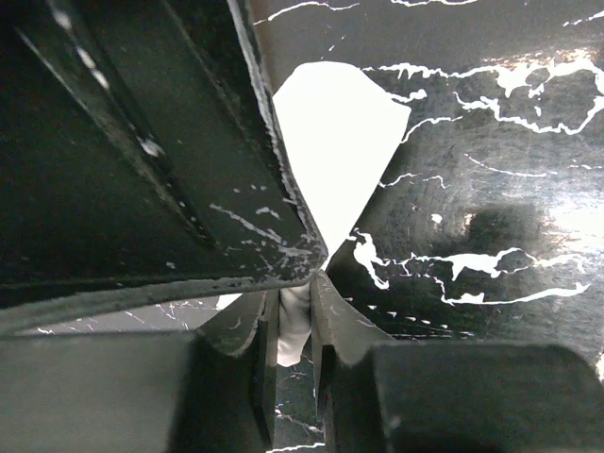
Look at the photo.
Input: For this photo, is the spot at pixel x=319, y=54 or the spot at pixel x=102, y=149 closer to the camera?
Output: the spot at pixel x=102, y=149
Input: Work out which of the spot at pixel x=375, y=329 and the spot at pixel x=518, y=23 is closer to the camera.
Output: the spot at pixel x=375, y=329
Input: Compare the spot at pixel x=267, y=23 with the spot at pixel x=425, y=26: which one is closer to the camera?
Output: the spot at pixel x=425, y=26
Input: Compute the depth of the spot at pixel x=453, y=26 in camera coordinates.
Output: about 0.135 m
